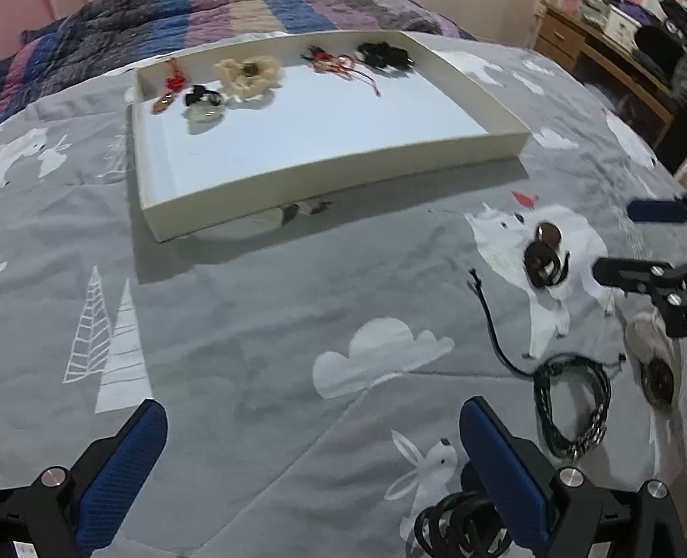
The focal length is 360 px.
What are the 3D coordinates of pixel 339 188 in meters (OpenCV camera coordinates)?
(-0.002, -0.064, 0.249)

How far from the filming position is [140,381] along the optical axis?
6.52 inches

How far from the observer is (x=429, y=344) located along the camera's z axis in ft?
0.65

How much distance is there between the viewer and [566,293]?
0.23m

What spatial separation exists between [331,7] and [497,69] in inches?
41.90

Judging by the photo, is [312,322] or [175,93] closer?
[312,322]

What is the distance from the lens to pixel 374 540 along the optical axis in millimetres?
139

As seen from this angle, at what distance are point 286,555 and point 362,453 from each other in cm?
6.5

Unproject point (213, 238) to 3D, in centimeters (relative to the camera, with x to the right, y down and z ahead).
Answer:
(-8.3, -2.7, 22.0)

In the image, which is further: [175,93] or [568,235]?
[175,93]

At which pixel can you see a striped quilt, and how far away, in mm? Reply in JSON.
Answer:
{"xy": [254, 2], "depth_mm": 1166}

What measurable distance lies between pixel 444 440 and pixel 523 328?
93mm

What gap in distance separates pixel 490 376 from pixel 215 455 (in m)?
0.16

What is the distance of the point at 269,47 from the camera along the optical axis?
13.52 inches

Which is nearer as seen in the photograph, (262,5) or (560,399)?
(560,399)

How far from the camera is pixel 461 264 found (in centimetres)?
23.1

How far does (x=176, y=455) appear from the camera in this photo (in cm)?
14.8

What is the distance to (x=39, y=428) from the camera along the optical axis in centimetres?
13.7
